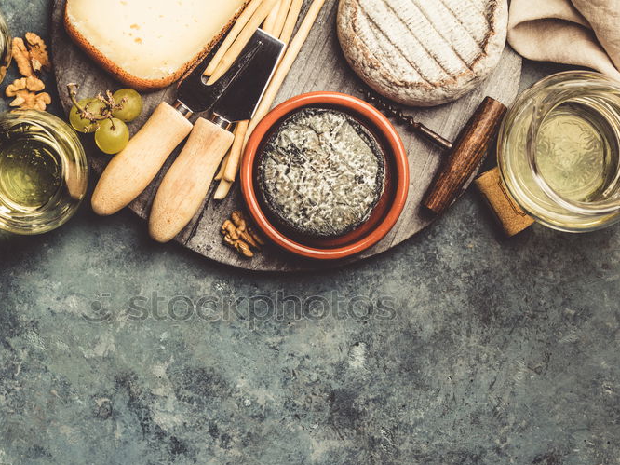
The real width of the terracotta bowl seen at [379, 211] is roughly 12 cm.
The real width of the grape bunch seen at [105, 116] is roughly 5 cm.
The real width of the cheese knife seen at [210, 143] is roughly 3 cm.
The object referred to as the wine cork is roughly 5 cm long.
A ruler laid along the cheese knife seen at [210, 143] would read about 16 cm.
